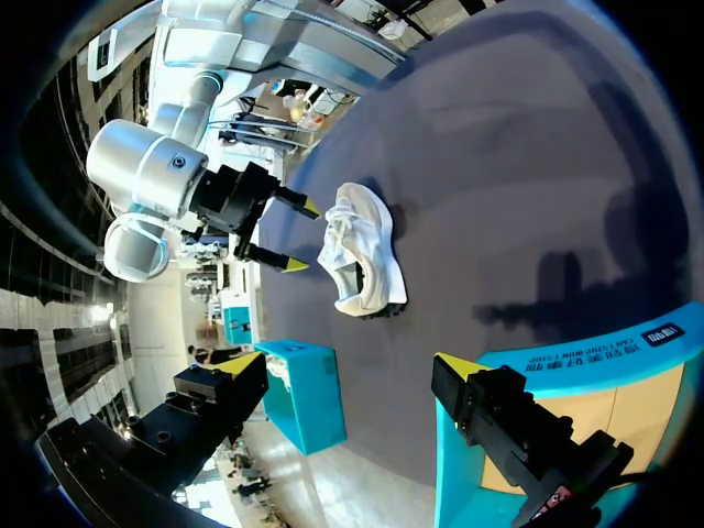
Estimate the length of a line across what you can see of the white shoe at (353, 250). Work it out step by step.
Physical size ≈ 14.5 cm
Edges: (317, 258), (392, 243)
Size in pixels = √((392 - 317)² + (258 - 243)²) = 76 px
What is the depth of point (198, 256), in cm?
388.8
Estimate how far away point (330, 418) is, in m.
0.54
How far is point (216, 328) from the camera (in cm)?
662.1
